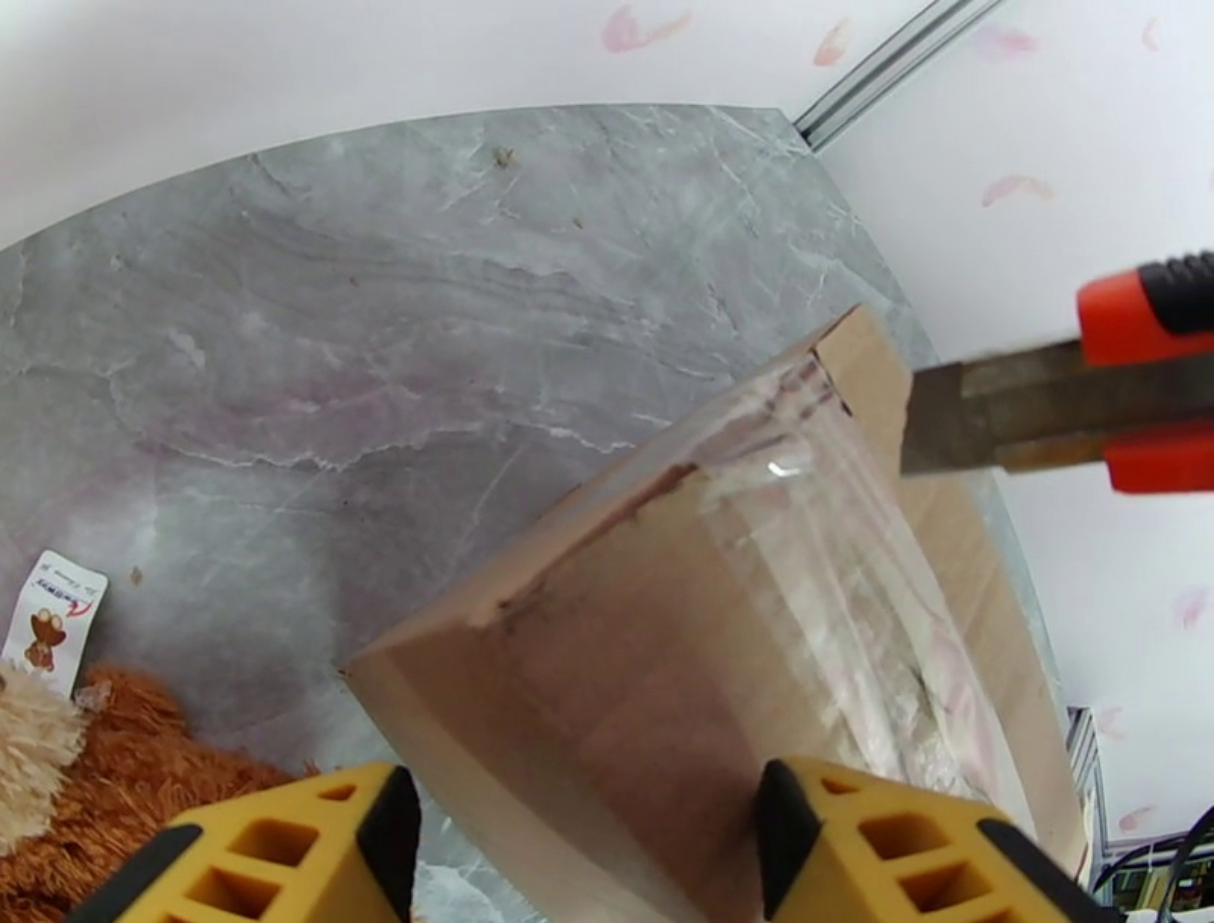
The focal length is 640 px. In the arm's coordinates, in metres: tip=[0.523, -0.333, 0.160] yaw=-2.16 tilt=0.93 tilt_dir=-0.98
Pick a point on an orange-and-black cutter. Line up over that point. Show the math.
Orange-and-black cutter: at (1119, 395)
Where the gripper would land: (607, 788)
Gap right in the image ≈ 0.035 m
Gap up in the image ≈ 0.044 m
Image right, in the arm's axes = (cos(yaw), sin(yaw)) = (cos(-2.16), sin(-2.16)) = (-0.556, -0.831)
Image up, in the arm's axes = (-sin(yaw), cos(yaw)) = (0.831, -0.556)
Move = gap right · image right + gap up · image up = 0.035 · (-0.556, -0.831) + 0.044 · (0.831, -0.556) = (0.017, -0.054) m
Target = tip + move = (0.523, -0.333) + (0.017, -0.054) = (0.540, -0.387) m
Distance to move = √(0.017² + (-0.054)²) = 0.057 m
Lined up before moving (within 0.02 m)? 0.057 ≥ 0.02, so no
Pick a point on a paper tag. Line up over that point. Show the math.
Paper tag: at (61, 594)
Where the gripper would land: (607, 788)
Gap right in the image ≈ -0.138 m
Gap up in the image ≈ 0.029 m
Image right, in the arm's axes = (cos(yaw), sin(yaw)) = (cos(-2.16), sin(-2.16)) = (-0.556, -0.831)
Image up, in the arm's axes = (-sin(yaw), cos(yaw)) = (0.831, -0.556)
Move = gap right · image right + gap up · image up = -0.138 · (-0.556, -0.831) + 0.029 · (0.831, -0.556) = (0.101, 0.099) m
Target = tip + move = (0.523, -0.333) + (0.101, 0.099) = (0.624, -0.234) m
Distance to move = √(0.101² + 0.099²) = 0.141 m
Lined up before moving (within 0.02 m)? 0.141 ≥ 0.02, so no
